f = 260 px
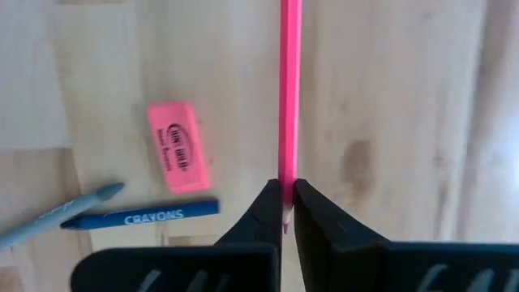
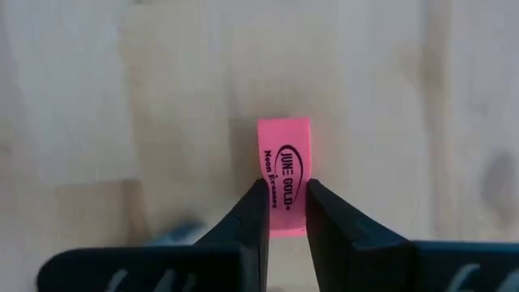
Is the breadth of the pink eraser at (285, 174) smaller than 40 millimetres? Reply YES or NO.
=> YES
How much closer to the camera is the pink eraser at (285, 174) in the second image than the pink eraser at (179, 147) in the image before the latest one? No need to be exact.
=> 38 millimetres
